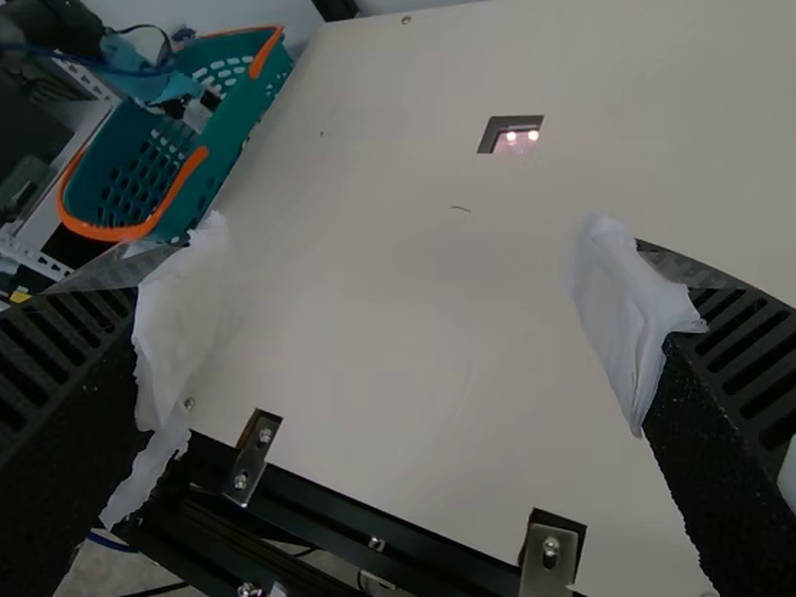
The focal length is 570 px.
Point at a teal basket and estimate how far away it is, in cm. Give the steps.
Location: (147, 178)
Edges: (96, 239), (272, 27)
Size in pixels = √((272 − 96)² + (239 − 27)²) = 276 px
True size ≈ 39.8 cm
Distance from the camera = focal length × true size / size in pixels = 570 × 39.8 / 276 = 82.2 cm
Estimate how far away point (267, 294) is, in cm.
61.1
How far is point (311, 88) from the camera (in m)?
0.784
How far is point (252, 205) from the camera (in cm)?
70.2
